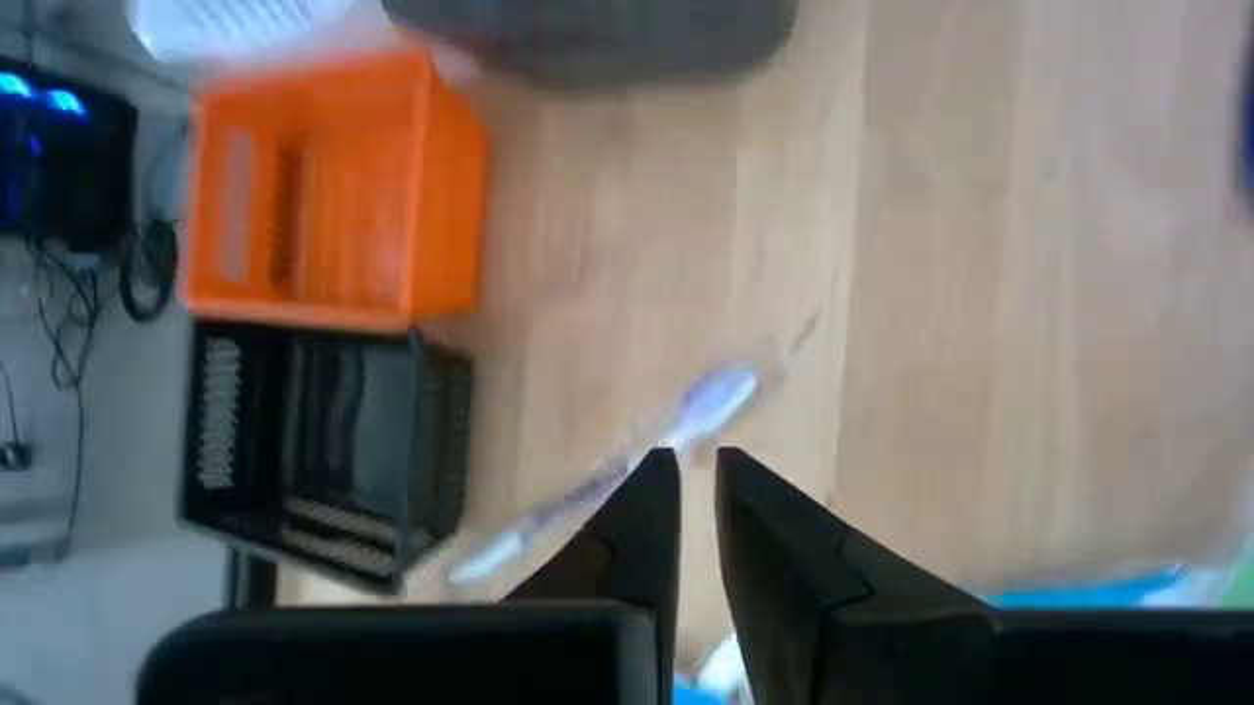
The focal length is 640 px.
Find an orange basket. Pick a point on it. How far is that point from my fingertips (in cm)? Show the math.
Where the fingertips would meet: pixel (690, 469), depth ~ 11.0 cm
Orange basket: pixel (341, 147), depth ~ 33.7 cm
Forward = object depth - fingertip depth = 33.7 - 11.0 = 22.7 cm
Right of the fingertips ~ -16.5 cm
Down from the fingertips ~ -13.2 cm
Distance = sqrt(forward**2 + right**2 + down**2) = sqrt(22.7**2 + (-16.5)**2 + (-13.2)**2) = 31.0 cm
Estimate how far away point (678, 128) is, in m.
0.260
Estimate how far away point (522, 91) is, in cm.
29.4
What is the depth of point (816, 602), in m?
0.061
